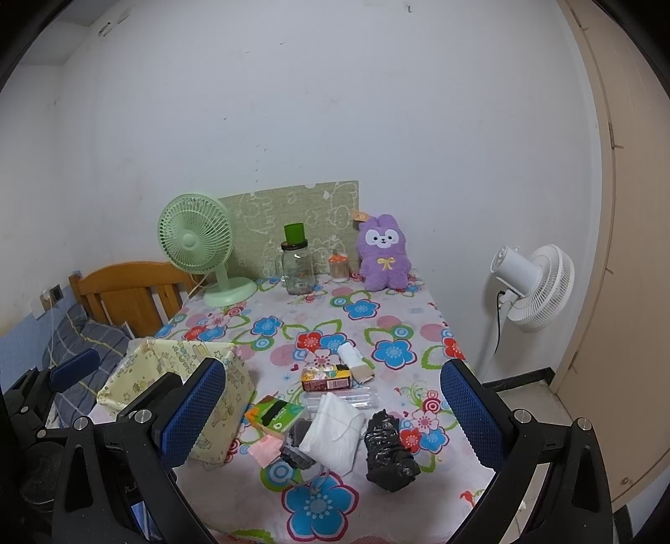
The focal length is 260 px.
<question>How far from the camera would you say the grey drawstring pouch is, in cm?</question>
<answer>about 22.8 centimeters</answer>
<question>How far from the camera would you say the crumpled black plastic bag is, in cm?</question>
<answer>about 24.2 centimeters</answer>
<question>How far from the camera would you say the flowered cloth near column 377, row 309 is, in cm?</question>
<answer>about 58.4 centimeters</answer>
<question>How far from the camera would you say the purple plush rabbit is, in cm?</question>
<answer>about 65.8 centimeters</answer>
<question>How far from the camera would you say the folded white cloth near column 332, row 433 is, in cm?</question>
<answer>about 25.3 centimeters</answer>
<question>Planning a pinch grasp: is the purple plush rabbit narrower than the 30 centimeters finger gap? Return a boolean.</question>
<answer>true</answer>
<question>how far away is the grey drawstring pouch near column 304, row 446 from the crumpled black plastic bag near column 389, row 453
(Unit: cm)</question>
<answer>about 9.7 centimeters</answer>
